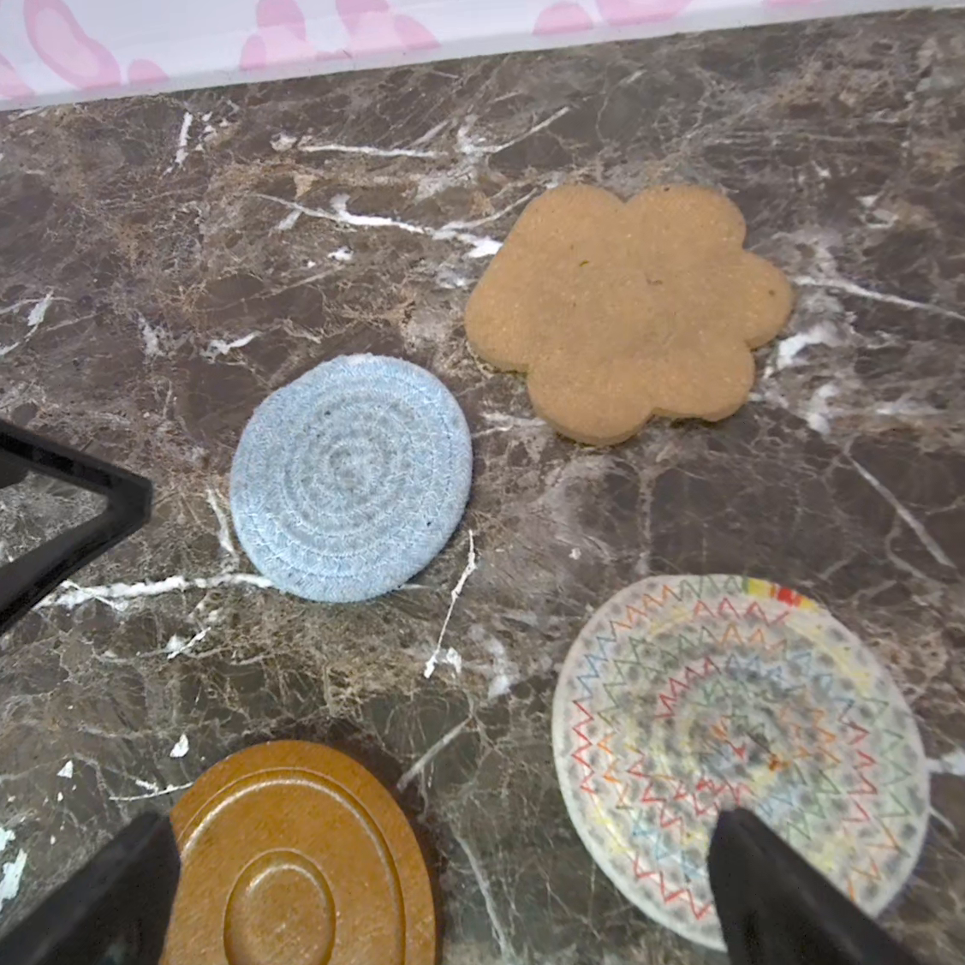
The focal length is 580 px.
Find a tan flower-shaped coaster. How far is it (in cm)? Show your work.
Pixel: (623, 301)
Edge pixels: (556, 429), (708, 189)
Apparent span = sqrt((708 - 556)^2 + (429 - 189)^2) = 284 px
Real span ≈ 12.0 cm
Depth = focal length * real span / apparent span = 580 * 12.0 / 284 = 24.5 cm
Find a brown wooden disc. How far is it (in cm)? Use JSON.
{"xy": [303, 926], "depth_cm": 19.5}
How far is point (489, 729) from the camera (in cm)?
20.4
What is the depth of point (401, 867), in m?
0.187
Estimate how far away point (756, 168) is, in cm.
25.2
